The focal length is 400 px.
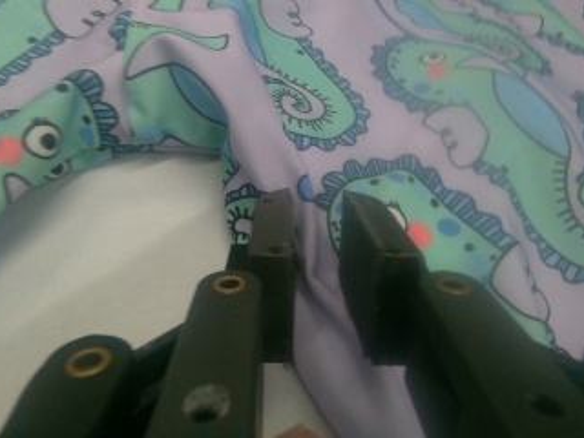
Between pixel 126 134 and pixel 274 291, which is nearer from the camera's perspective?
pixel 274 291

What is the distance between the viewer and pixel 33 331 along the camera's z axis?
86 mm

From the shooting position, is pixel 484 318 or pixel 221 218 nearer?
pixel 484 318

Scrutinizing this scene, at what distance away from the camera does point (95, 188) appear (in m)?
0.108

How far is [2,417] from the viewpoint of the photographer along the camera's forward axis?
0.077 m

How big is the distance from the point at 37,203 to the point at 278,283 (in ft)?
0.233

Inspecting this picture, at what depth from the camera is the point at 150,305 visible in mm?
96

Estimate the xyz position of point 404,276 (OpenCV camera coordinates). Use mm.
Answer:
(21, 11, 76)

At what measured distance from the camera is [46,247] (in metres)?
0.096

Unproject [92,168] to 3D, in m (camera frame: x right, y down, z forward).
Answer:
(-0.055, -0.014, 0.105)

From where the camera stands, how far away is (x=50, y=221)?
3.92 inches

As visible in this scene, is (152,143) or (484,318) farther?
(152,143)

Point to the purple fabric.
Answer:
(318, 302)

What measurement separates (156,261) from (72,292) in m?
0.021

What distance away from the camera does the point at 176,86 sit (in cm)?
9.9

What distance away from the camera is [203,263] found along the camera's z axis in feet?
0.345

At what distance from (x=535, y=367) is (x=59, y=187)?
112 mm
